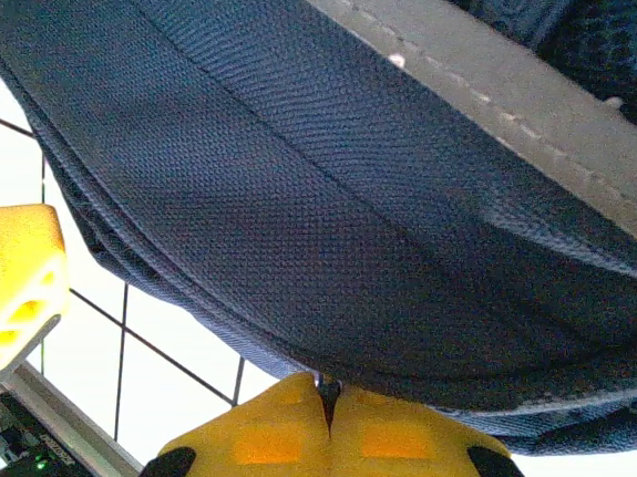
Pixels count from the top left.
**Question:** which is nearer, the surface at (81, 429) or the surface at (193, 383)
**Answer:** That would be the surface at (193, 383).

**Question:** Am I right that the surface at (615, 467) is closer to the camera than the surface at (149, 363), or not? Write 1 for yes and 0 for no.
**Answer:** 1

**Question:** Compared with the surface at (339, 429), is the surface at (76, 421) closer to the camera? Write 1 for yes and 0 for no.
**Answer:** 0

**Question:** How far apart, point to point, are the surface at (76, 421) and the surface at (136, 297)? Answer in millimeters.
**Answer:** About 159 mm apart.

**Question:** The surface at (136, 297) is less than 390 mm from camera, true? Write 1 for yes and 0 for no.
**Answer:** 1

